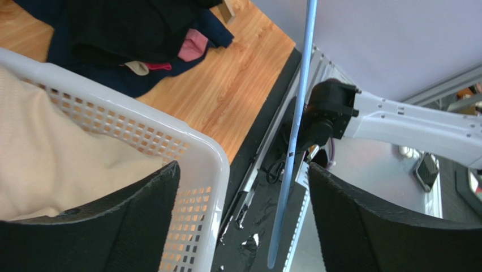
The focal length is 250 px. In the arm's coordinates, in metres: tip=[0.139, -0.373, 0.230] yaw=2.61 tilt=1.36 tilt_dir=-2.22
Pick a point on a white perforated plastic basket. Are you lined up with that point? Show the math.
White perforated plastic basket: pixel (111, 114)
Spot straight below the gripper: (162, 214)
Error right in the image ≈ -0.086 m
Error up in the image ≈ 0.084 m
Image right, in the arm's axes = (cos(yaw), sin(yaw)) = (cos(2.61), sin(2.61)) = (-0.862, 0.507)
Image up, in the arm's axes = (-sin(yaw), cos(yaw)) = (-0.507, -0.862)
Move = error right * image right + error up * image up = -0.086 * (-0.862, 0.507) + 0.084 * (-0.507, -0.862) = (0.032, -0.116) m
Target = tip + move = (0.139, -0.373) + (0.032, -0.116) = (0.171, -0.489) m
Length of the move = sqrt(0.032^2 + (-0.116)^2) = 0.120 m
Lined up (within 0.02 m)? 0.120 >= 0.02, so no
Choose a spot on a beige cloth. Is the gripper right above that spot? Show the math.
Beige cloth: pixel (65, 165)
Spot straight below the gripper: (162, 214)
Error right in the image ≈ -0.106 m
Error up in the image ≈ 0.018 m
Image right, in the arm's axes = (cos(yaw), sin(yaw)) = (cos(2.61), sin(2.61)) = (-0.862, 0.507)
Image up, in the arm's axes = (-sin(yaw), cos(yaw)) = (-0.507, -0.862)
Move = error right * image right + error up * image up = -0.106 * (-0.862, 0.507) + 0.018 * (-0.507, -0.862) = (0.082, -0.069) m
Target = tip + move = (0.139, -0.373) + (0.082, -0.069) = (0.221, -0.442) m
Length of the move = sqrt(0.082^2 + (-0.069)^2) = 0.107 m
Lined up (within 0.02 m)? 0.107 >= 0.02, so no
